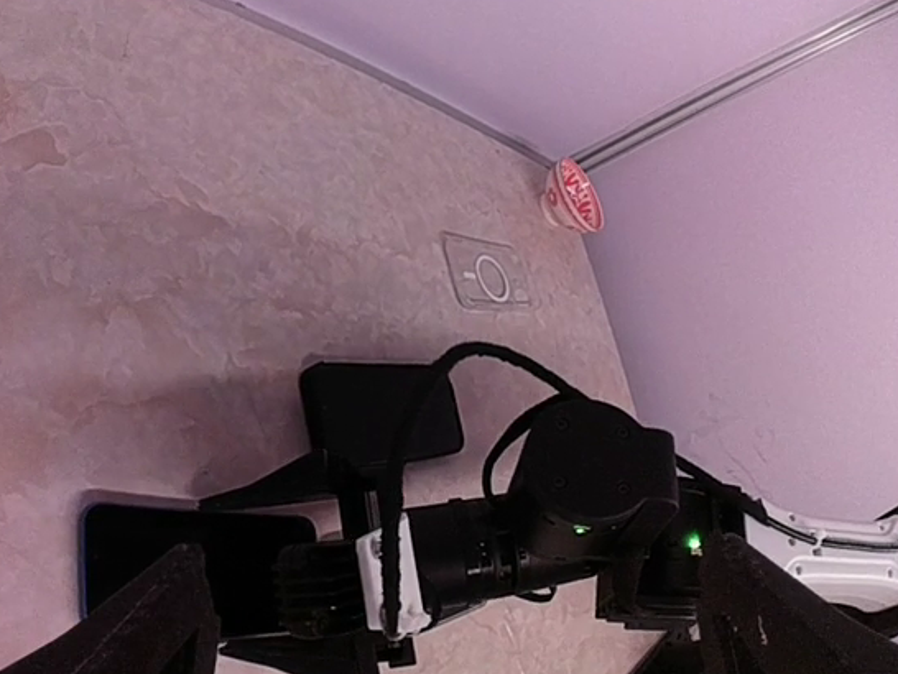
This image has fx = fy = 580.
How far away from the viewer does the phone near (125, 538) sit? 240 millimetres
Is it a move to the right to line the TCP up with the phone near (125, 538)? (Y/N) N
